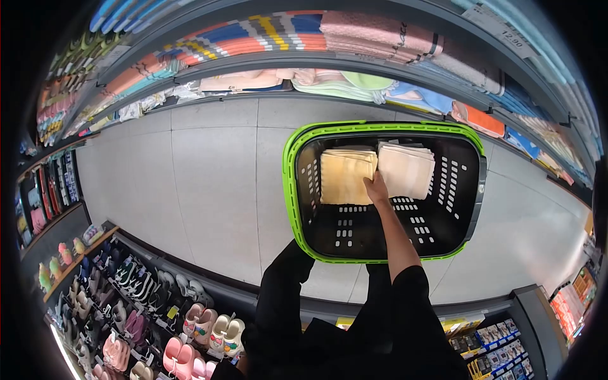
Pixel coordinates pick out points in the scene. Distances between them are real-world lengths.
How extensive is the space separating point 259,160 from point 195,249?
89.0cm

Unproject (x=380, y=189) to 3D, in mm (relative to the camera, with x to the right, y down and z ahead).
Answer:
(194, -39, 537)

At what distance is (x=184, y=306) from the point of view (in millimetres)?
1020

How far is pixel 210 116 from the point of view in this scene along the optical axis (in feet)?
2.68

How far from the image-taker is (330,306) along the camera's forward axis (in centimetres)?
124.7

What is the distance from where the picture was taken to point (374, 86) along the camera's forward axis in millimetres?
452

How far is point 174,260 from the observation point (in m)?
1.32

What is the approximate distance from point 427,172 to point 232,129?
85.9 centimetres

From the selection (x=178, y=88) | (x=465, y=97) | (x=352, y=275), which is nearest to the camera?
(x=465, y=97)

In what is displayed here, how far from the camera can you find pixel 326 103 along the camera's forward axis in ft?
2.41

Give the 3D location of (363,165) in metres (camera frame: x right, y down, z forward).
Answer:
(0.158, -0.117, 0.590)

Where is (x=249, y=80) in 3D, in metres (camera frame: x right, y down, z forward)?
(-0.204, -0.393, 0.506)

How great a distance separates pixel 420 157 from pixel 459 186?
167 millimetres

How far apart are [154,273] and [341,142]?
6.456ft

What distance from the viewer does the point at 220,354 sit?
2.468ft

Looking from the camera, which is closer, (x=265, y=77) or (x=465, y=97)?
(x=465, y=97)

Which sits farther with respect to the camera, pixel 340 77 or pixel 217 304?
pixel 217 304

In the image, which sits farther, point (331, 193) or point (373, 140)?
point (373, 140)

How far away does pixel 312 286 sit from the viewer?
1171 mm

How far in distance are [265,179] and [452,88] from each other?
84.1 centimetres

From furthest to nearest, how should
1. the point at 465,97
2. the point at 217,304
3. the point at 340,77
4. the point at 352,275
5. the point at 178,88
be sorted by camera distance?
the point at 217,304 → the point at 352,275 → the point at 178,88 → the point at 340,77 → the point at 465,97

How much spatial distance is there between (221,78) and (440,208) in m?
0.87

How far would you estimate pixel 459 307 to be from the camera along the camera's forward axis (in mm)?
959
